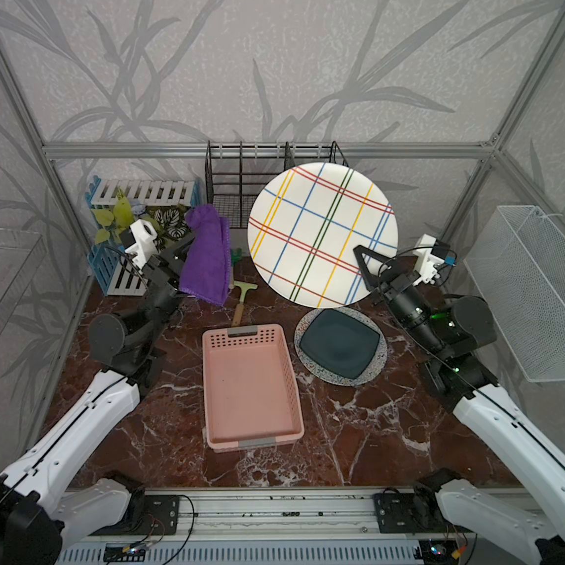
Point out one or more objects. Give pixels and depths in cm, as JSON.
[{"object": "dark green square plate", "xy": [339, 343], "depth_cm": 97.8}, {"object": "purple cloth", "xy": [206, 270], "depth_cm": 51.0}, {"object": "plaid striped white plate", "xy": [309, 222], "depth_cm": 62.4}, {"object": "colourful squiggle round plate", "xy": [336, 346], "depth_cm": 97.5}, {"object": "green toy hoe", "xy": [240, 308], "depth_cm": 106.4}, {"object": "aluminium frame", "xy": [462, 151], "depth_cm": 96.1}]
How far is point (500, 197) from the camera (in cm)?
97.4
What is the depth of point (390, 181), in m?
1.06
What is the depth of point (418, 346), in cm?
57.5
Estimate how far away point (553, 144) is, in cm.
80.8
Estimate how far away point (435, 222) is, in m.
1.18
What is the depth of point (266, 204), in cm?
62.3
